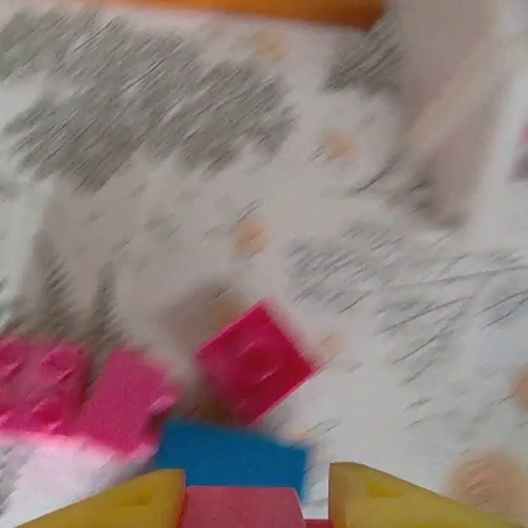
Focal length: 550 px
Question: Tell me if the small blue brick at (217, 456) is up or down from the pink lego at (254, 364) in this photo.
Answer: Down.

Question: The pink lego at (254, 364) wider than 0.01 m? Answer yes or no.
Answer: Yes.

